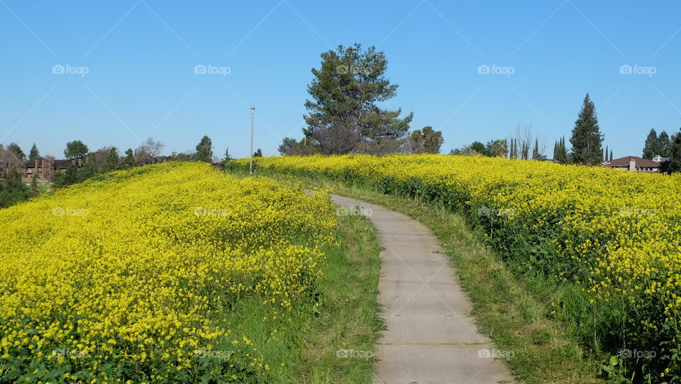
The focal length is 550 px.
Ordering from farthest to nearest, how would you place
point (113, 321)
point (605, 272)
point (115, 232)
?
point (115, 232)
point (605, 272)
point (113, 321)

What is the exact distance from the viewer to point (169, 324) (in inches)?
269

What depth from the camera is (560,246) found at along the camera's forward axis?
959 centimetres

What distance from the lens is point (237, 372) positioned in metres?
6.02

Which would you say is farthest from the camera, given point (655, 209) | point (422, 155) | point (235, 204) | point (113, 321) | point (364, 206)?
point (422, 155)

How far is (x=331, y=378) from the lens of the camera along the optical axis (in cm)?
678

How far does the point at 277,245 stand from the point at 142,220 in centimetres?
474

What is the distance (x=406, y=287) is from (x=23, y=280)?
6.46 meters

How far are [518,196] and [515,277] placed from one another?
9.74ft

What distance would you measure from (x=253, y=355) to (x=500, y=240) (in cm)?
677

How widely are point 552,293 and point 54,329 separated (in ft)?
24.3

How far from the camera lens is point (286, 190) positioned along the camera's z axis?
59.8 feet

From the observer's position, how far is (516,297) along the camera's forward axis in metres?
9.38

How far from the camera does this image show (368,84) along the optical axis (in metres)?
61.1

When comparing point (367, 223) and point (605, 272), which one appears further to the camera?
point (367, 223)

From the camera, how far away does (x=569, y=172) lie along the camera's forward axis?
1869 centimetres

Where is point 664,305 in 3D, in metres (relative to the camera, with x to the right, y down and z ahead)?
(3.69, 1.29, 6.26)

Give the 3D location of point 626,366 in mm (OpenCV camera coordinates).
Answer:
(3458, 2113, 6652)

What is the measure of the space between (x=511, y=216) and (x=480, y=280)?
72.5 inches

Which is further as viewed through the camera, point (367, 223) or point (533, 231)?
point (367, 223)

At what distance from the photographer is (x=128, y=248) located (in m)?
10.7

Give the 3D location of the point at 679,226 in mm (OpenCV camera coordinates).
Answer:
(5764, 578, 9328)

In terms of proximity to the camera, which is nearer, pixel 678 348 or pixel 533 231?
pixel 678 348
